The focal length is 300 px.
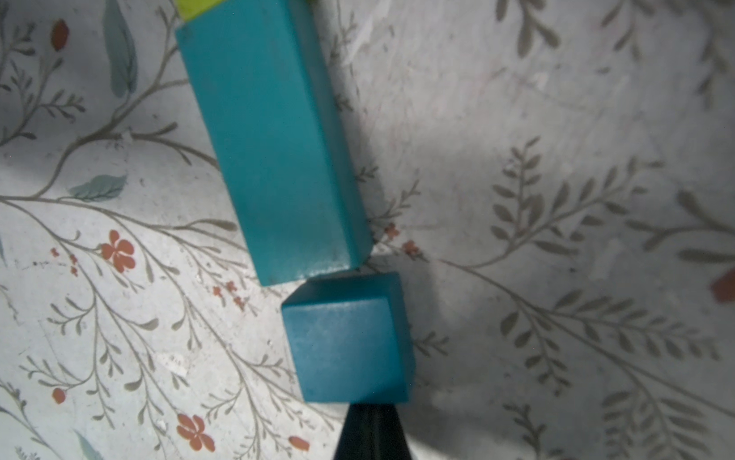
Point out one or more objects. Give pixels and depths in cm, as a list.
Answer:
- long teal block (276, 137): 6.8 cm
- teal cube (347, 337): 7.6 cm

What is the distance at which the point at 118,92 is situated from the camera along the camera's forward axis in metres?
0.095

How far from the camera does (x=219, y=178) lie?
9.3cm

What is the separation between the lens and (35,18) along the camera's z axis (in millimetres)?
97

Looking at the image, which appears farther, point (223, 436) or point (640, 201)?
point (223, 436)

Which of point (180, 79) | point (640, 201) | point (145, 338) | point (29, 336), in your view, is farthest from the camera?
point (29, 336)

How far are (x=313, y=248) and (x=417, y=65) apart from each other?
0.047 metres

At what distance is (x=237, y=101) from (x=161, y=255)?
2.64 inches

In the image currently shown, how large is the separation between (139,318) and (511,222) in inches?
5.29

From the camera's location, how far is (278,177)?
70 millimetres

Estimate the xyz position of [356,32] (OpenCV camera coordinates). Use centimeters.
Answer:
(-0.3, -4.4, 7.2)

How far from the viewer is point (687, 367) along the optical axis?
0.069 m

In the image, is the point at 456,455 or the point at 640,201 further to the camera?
the point at 456,455

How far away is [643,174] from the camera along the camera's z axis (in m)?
0.063

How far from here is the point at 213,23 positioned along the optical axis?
0.066m

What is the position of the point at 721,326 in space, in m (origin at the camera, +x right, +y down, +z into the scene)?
(0.080, 0.020, 0.066)

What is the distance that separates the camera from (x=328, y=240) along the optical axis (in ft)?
0.233
